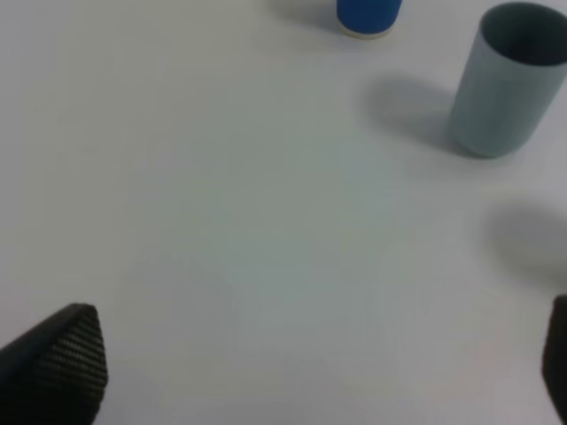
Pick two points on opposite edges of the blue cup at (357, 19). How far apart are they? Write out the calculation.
True size ≈ 4.9 cm
Edges: (337, 19), (395, 19)
Size in the image = 395 - 337 = 58 px
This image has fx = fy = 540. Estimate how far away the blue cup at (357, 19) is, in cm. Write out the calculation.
Depth = focal length · true size / size in the image = 540 · 4.9 / 58 = 45.6 cm
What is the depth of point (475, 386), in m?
0.300
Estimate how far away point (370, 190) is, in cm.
38.2
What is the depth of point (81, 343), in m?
0.110
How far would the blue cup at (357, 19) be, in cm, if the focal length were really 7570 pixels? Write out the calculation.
Depth = focal length · true size / size in the image = 7570 · 4.9 / 58 = 639.5 cm
